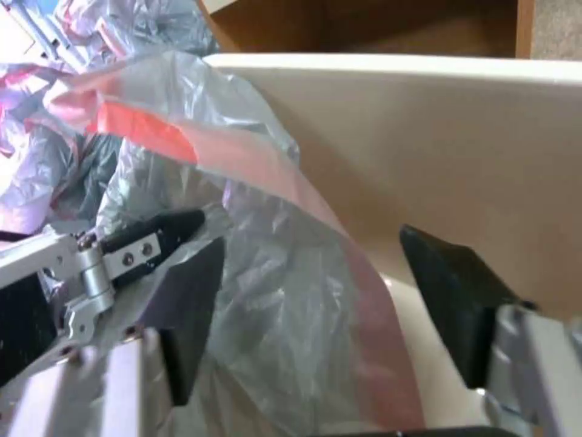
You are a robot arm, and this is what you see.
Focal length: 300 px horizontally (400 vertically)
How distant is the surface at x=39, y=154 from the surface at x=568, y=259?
39.3 inches.
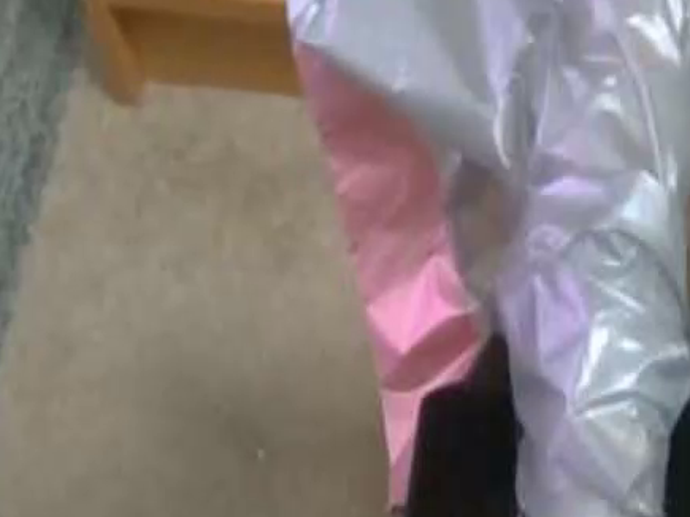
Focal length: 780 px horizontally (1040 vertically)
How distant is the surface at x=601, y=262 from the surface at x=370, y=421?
12.3 inches.
